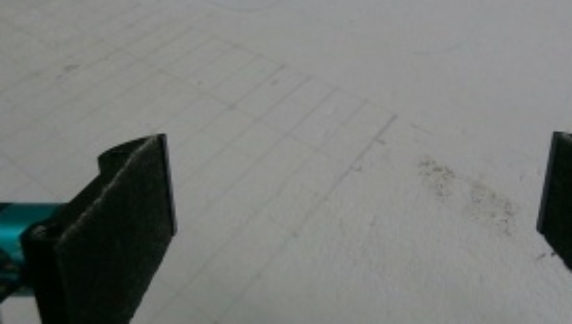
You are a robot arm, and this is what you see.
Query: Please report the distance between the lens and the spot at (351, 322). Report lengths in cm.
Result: Approx. 16.8 cm
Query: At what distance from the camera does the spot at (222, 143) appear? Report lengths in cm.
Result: Approx. 23.4 cm
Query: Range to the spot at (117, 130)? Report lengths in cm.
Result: Approx. 24.2 cm
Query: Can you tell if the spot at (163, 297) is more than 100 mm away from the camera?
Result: Yes
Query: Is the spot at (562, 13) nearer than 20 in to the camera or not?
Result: Yes
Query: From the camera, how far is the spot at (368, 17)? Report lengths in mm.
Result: Approx. 319 mm
